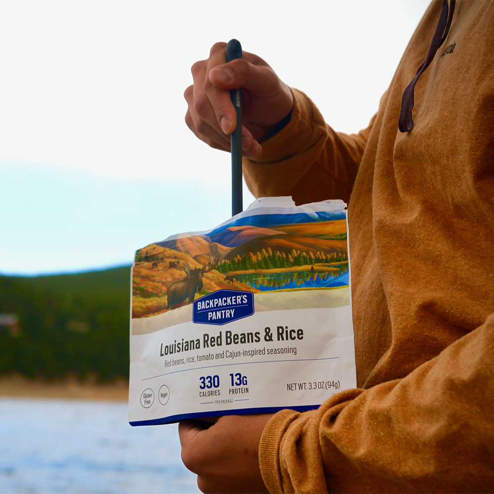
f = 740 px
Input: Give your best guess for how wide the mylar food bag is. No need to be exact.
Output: 0.19m
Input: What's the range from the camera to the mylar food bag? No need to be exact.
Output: 0.65m
